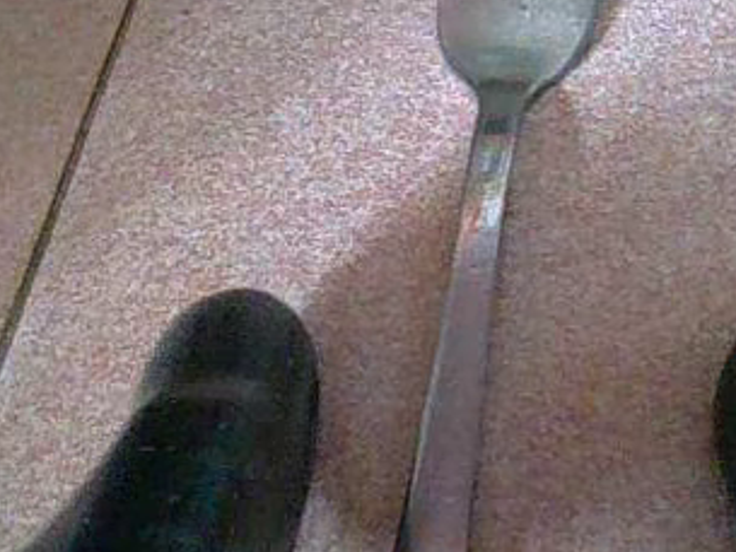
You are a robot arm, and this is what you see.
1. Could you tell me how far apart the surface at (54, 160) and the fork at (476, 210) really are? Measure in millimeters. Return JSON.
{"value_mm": 57}
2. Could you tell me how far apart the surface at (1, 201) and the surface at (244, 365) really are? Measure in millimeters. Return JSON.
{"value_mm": 57}
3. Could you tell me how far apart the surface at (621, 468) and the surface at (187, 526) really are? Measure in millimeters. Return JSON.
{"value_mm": 49}
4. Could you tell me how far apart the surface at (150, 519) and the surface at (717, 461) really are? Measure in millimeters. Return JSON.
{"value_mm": 58}
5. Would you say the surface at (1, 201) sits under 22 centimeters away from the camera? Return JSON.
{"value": true}
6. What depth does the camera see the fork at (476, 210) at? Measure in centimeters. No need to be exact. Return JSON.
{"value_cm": 12}
